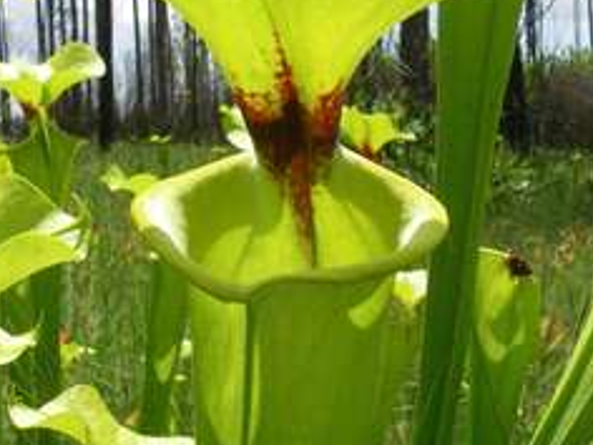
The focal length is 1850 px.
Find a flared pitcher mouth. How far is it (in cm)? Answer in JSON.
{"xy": [265, 232], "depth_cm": 48.7}
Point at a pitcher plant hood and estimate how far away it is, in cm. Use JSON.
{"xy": [272, 23], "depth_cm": 45.4}
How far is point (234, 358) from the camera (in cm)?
49.2
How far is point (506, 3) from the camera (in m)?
0.577
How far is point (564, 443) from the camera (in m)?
0.567
